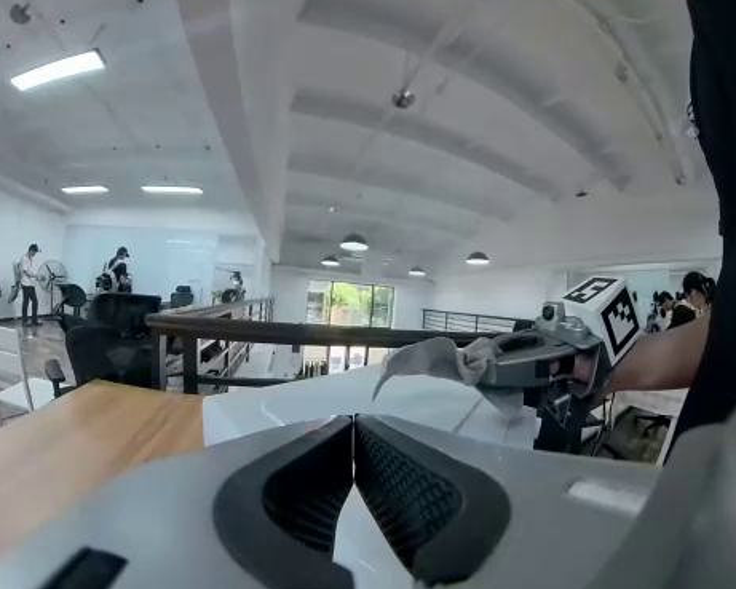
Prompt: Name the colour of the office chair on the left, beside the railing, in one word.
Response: Black

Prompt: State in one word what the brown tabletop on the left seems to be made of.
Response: Wood

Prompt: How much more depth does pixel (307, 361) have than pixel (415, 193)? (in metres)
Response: 3.00m

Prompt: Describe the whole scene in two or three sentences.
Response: A gripper with dark textured jaws is in the foreground, near a table, while another gripper bearing black-and-white square markers holds a crumpled cloth. Behind them are a railing, an office chair and several people in a large, bright room. Lights hang from the white ceiling, and a window with greenery outside is at the far end.

